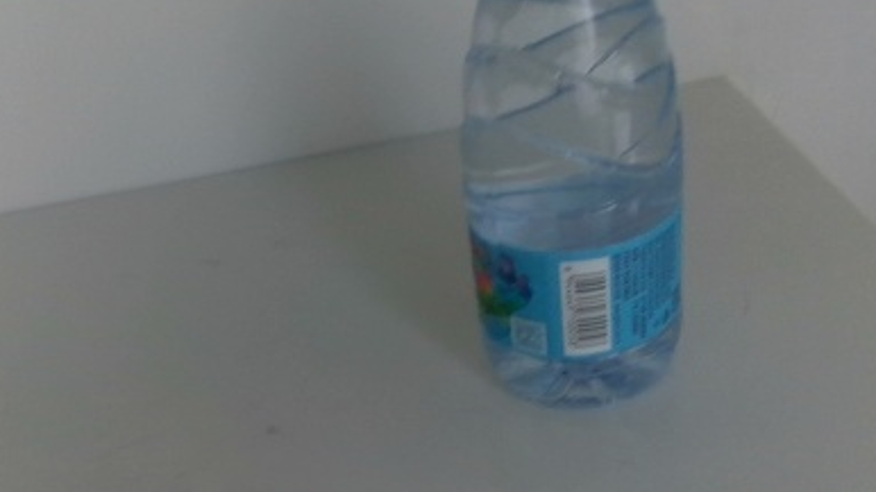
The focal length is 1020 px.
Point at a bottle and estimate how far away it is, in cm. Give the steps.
Pixel: (570, 114)
Endpoints: (464, 154), (679, 154)
Size in pixels = 679 - 464 = 215 px
True size ≈ 6.3 cm
Distance from the camera = focal length · true size / size in pixels = 1020 · 6.3 / 215 = 29.9 cm
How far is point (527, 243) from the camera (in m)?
0.309
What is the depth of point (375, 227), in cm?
47.8
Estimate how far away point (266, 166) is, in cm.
55.8
